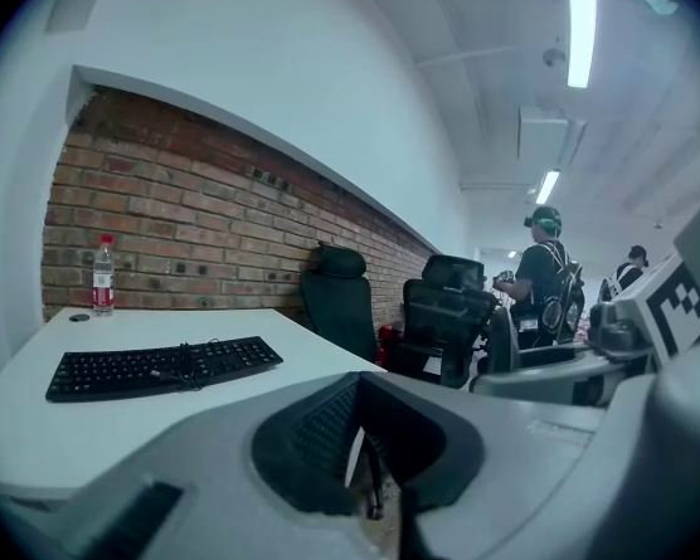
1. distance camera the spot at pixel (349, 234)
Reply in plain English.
It's 1.173 meters away.
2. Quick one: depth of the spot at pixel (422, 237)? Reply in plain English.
1.794 meters.
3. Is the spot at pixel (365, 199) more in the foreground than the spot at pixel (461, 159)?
yes
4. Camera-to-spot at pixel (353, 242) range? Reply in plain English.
About 1.213 meters from the camera.
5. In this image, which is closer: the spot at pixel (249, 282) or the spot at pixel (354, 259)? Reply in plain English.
The spot at pixel (249, 282) is nearer the lens.
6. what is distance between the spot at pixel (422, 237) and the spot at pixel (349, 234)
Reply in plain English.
Somewhere around 0.963 meters.
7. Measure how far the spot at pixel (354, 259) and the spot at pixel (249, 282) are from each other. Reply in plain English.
~0.545 meters
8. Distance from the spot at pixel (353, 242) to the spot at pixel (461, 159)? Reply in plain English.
roughly 2.920 meters
